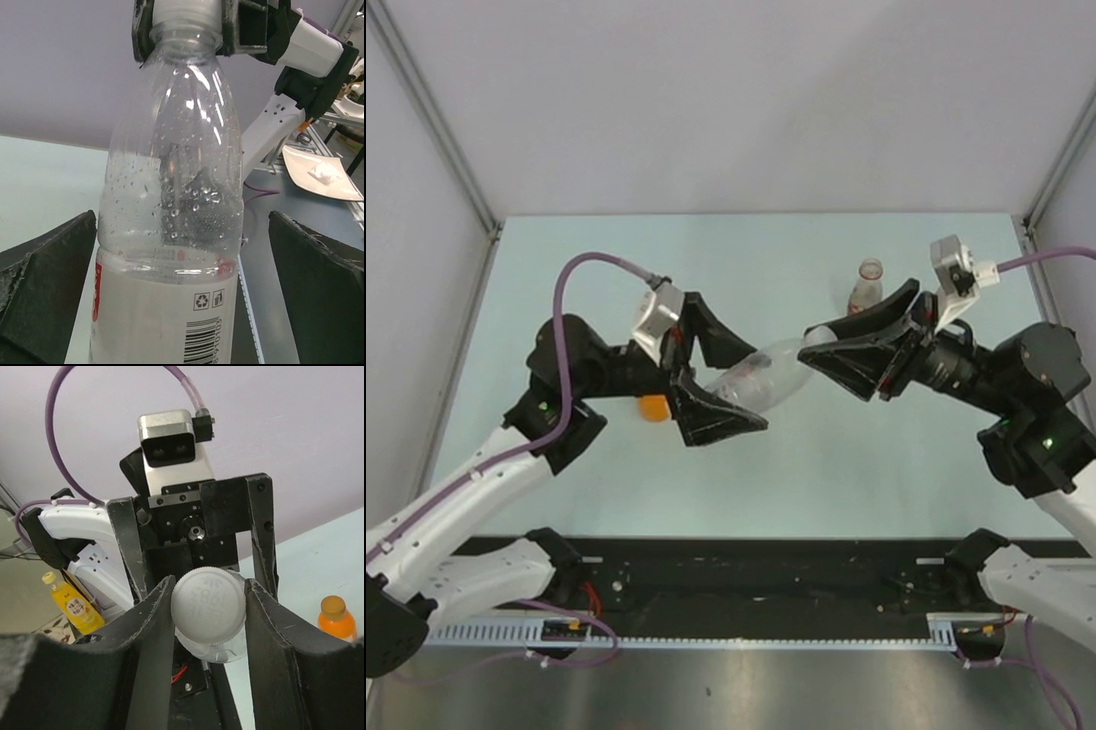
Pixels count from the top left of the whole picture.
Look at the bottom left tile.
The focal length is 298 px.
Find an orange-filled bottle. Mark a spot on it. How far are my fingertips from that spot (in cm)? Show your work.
Where the fingertips would meet: pixel (210, 583), depth ≈ 14.9 cm
Orange-filled bottle: pixel (337, 622), depth ≈ 50.4 cm
Forward = object depth - fingertip depth = 50.4 - 14.9 = 35.5 cm
Right of the fingertips ≈ 21.2 cm
Down from the fingertips ≈ 10.7 cm
Distance = √(forward² + right² + down²) = √(35.5² + 21.2² + 10.7²) = 42.7 cm
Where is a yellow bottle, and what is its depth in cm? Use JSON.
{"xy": [75, 602], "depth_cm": 77.1}
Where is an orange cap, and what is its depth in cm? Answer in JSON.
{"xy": [333, 606], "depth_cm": 50.2}
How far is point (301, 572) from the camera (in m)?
0.75
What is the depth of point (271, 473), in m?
0.82
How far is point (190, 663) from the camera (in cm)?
63.6
